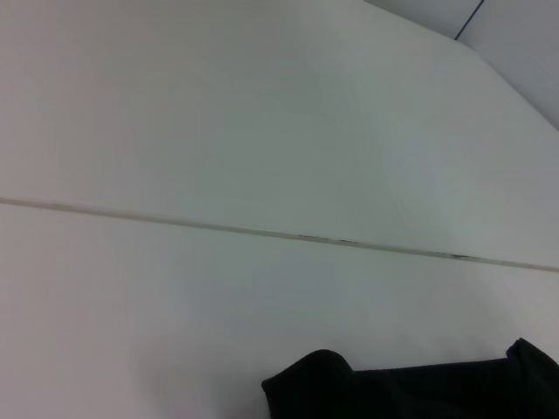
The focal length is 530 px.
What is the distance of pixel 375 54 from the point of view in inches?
27.18

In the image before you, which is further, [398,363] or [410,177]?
[410,177]

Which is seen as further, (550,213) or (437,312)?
(550,213)

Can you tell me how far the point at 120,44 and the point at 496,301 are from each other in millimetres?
334

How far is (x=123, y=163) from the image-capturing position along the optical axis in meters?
0.304

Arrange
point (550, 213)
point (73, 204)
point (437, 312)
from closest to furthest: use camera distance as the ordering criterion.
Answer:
1. point (73, 204)
2. point (437, 312)
3. point (550, 213)

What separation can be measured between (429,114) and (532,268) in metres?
0.231

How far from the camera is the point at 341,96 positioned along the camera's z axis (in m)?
0.532

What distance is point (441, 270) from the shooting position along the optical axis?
37.6 cm

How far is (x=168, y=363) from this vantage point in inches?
8.78

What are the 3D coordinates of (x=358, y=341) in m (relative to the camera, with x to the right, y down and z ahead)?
(0.045, 0.069, 0.285)

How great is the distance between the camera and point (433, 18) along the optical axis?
961 mm

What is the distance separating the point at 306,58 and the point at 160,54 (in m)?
0.195

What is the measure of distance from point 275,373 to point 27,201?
141 millimetres

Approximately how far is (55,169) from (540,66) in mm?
848

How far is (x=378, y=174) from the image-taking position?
0.443 meters

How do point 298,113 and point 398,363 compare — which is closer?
point 398,363

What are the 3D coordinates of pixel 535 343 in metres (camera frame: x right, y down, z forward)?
(0.177, 0.089, 0.363)

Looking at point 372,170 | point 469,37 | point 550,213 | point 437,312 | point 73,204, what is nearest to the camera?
point 73,204

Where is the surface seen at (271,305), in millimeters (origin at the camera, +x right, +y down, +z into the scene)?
(-1, 48, 275)

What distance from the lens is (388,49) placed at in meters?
0.737

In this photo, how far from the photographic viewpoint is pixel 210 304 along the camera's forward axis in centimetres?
25.7

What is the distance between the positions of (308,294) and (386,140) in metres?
0.251
